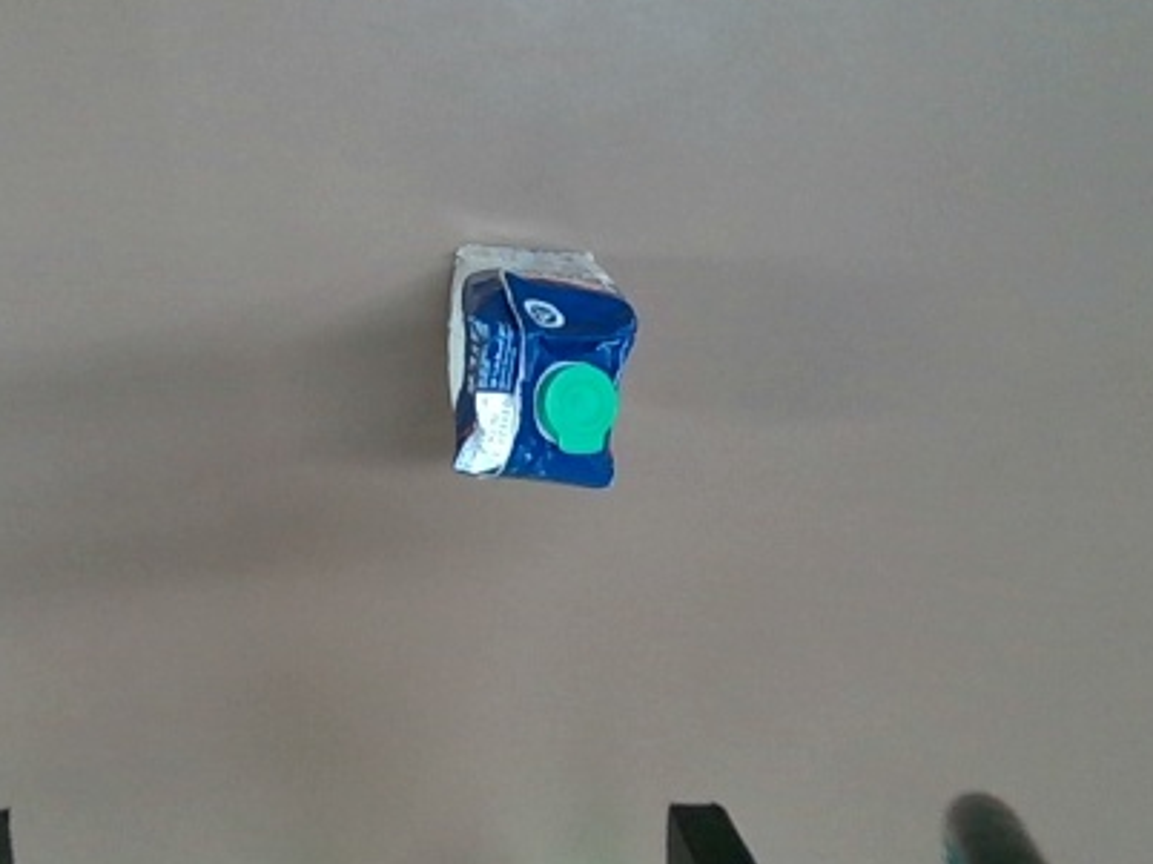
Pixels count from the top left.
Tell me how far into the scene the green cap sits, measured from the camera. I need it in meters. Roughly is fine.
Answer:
0.43
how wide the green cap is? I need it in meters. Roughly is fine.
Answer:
0.03
